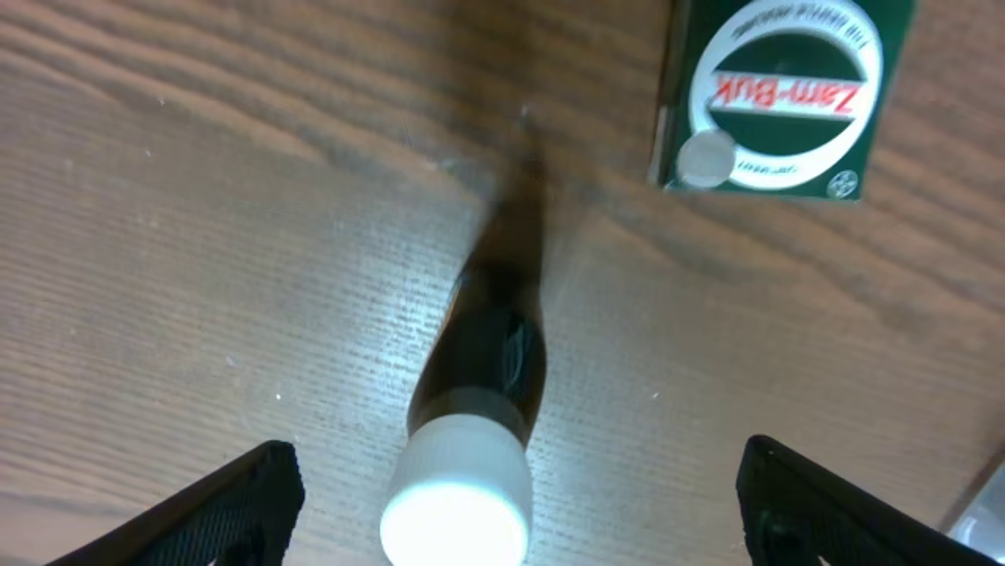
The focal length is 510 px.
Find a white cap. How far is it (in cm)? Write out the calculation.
Pixel: (456, 521)
Edge pixels: (391, 490), (531, 490)
Size in the image = 531 - 391 = 140 px
Physical size ≈ 2.7 cm
Distance from the camera = focal length * physical size / size in the image = 510 * 2.7 / 140 = 9.8 cm
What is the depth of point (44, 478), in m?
0.234
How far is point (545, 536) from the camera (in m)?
0.237
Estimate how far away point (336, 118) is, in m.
0.182
